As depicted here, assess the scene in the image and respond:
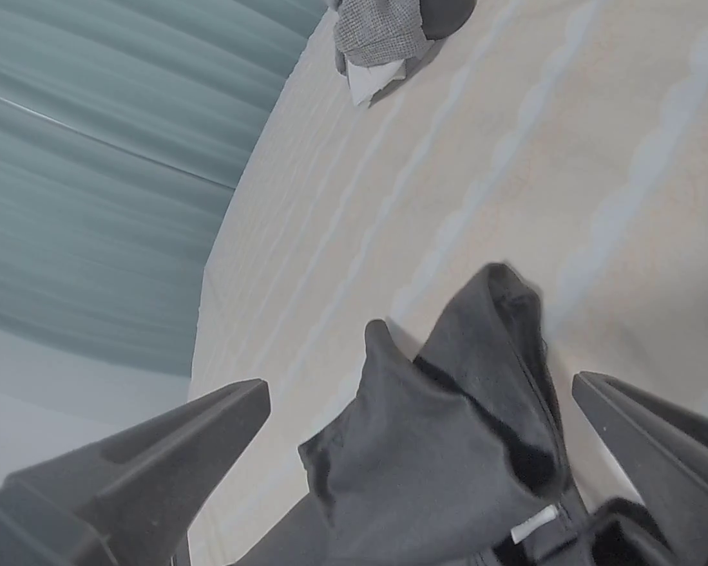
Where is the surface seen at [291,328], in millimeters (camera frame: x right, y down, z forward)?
(-69, 51, 377)

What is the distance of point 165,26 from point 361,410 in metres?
1.597

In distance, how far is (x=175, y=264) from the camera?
1.842 meters

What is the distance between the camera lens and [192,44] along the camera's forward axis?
3.703 ft

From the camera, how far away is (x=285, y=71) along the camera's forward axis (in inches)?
50.37

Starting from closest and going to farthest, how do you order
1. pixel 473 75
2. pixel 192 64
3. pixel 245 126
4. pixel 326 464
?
pixel 473 75, pixel 326 464, pixel 192 64, pixel 245 126

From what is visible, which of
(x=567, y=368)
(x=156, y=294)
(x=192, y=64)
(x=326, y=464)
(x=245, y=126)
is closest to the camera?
(x=567, y=368)

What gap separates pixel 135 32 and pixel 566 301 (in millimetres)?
1701

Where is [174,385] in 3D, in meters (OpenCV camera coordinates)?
(-1.445, 0.852, 2.595)

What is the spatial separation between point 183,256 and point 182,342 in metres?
0.779

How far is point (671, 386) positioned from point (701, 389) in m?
0.011

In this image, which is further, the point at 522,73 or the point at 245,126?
the point at 245,126

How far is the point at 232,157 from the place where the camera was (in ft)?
4.903

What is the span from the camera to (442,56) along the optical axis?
0.758 ft

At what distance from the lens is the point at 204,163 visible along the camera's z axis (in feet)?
4.883

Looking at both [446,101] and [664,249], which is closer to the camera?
[664,249]

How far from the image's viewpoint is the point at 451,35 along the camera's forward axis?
22.7cm

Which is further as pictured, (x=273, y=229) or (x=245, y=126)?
(x=245, y=126)

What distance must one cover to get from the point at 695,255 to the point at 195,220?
188.6 cm

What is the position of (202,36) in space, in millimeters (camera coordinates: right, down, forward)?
(-679, -976, 1113)

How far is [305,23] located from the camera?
1.162 meters

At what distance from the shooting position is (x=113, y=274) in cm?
178.9

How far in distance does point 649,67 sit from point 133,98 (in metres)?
1.735
